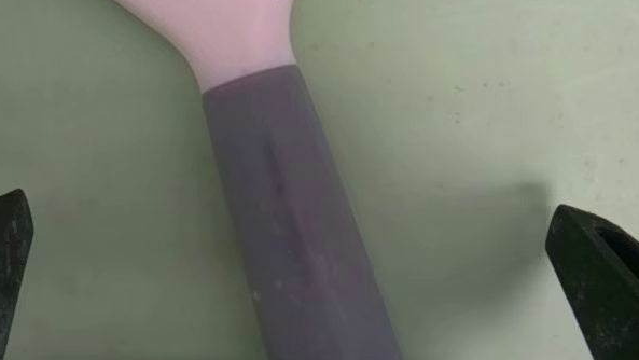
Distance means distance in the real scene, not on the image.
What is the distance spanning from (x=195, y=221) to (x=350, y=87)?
0.038 meters

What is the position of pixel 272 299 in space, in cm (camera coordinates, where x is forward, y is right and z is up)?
(11.9, -0.8, -2.1)

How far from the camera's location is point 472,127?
13.6cm

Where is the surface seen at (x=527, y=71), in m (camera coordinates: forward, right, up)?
(0.136, 0.038, 0.020)

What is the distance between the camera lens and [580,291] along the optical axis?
116 millimetres

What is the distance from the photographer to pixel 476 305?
0.139m

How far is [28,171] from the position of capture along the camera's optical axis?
0.128 metres

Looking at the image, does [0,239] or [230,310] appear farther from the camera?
[230,310]

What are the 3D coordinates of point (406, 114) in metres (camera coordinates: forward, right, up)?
(0.134, 0.016, 0.012)

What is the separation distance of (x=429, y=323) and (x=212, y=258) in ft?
0.146

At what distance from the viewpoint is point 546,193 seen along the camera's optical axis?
0.138m

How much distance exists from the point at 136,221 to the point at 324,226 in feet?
0.125

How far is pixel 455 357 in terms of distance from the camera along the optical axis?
14.0cm

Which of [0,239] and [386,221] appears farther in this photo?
[386,221]

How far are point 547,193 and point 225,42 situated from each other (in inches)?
2.65

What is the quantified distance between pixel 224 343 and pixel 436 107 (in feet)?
0.200

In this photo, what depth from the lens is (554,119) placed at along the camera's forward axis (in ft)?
0.450

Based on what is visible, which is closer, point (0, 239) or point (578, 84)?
point (0, 239)

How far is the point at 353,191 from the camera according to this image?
0.135 metres

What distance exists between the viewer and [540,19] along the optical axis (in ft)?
0.443
